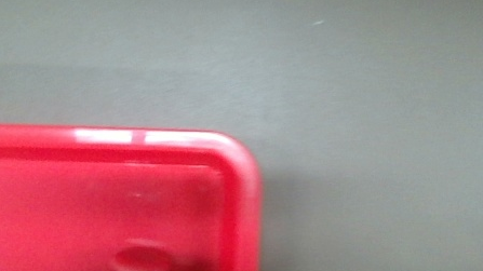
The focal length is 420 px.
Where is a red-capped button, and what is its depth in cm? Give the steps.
Position in the image: (139, 263)
Endpoints: (112, 264), (170, 264)
Apparent size = 170 − 112 = 58 px
True size ≈ 4.0 cm
Depth = focal length × true size / apparent size = 420 × 4.0 / 58 = 29.0 cm
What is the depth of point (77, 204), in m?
0.294
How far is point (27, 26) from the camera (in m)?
0.286
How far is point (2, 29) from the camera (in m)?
0.285
